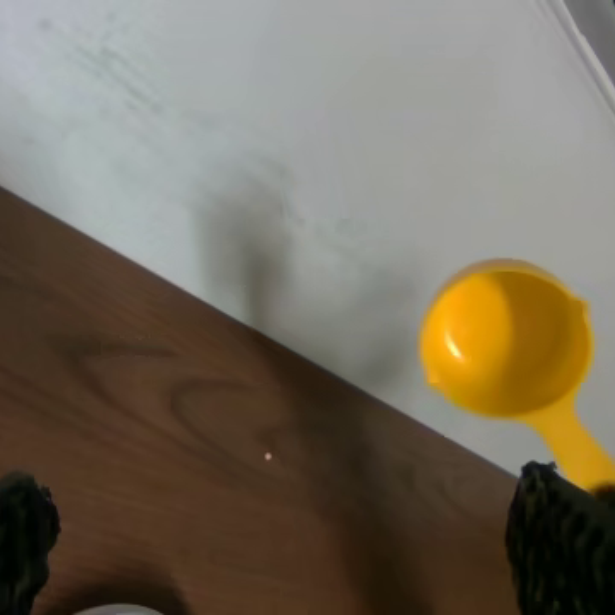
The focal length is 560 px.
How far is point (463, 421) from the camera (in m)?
0.718
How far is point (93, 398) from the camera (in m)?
0.401
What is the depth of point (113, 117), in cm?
36.5
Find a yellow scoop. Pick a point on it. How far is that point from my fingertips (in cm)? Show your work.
Where the fingertips would meet: pixel (279, 504), depth ~ 9.5 cm
Yellow scoop: pixel (506, 335), depth ~ 23.0 cm
Ahead = object depth - fingertip depth = 23.0 - 9.5 = 13.5 cm
Right of the fingertips ~ 9.3 cm
Down from the fingertips ~ -2.2 cm
Total distance = sqrt(ahead**2 + right**2 + down**2) = sqrt(13.5**2 + 9.3**2 + (-2.2)**2) = 16.5 cm
